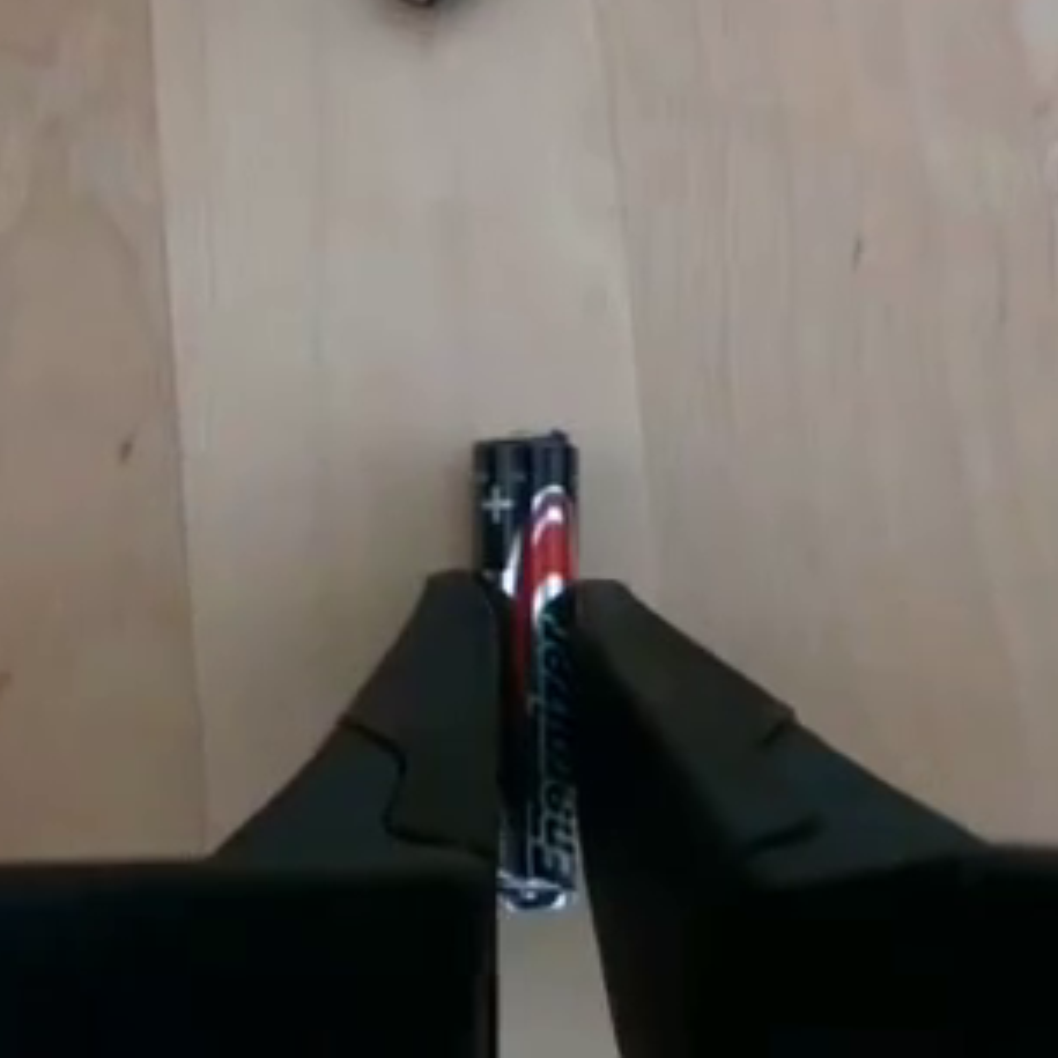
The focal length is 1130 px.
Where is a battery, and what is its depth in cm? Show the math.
Position in the image: (525, 466)
Endpoints: (525, 438), (525, 910)
Span in the image = 910 - 438 = 472 px
Actual span ~ 4.0 cm
Distance from the camera = focal length * actual span / span in the image = 1130 * 4.0 / 472 = 9.6 cm
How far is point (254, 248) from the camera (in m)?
0.100
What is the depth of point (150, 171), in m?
0.100
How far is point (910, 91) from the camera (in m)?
0.105
